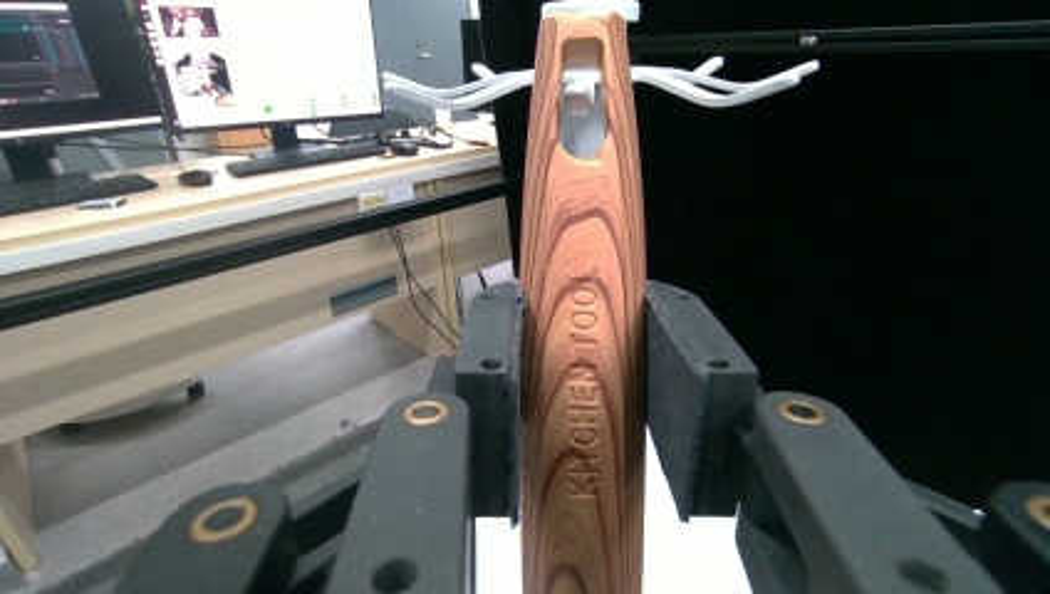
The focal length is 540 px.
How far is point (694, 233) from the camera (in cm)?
121.3
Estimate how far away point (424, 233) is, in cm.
164.9
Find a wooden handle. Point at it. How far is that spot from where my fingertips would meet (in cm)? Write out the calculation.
Where the fingertips would meet: at (571, 332), depth ≈ 11.4 cm
Wooden handle: at (580, 211), depth ≈ 9.8 cm
Forward = object depth - fingertip depth = 9.8 - 11.4 = -1.6 cm
Right of the fingertips ≈ 0.1 cm
Down from the fingertips ≈ -2.3 cm
Total distance = sqrt(forward^2 + right^2 + down^2) = sqrt((-1.6)^2 + 0.1^2 + (-2.3)^2) = 2.8 cm
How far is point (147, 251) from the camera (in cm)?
115.3
